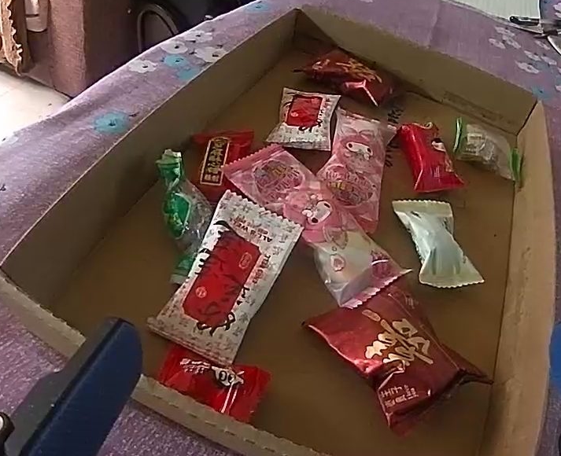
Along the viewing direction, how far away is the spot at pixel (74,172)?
24.2 cm

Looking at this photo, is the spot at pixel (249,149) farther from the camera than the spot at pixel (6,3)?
no

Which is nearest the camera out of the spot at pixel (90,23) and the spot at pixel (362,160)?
the spot at pixel (362,160)

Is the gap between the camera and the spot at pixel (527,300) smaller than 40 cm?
yes

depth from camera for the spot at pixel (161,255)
22.3 cm

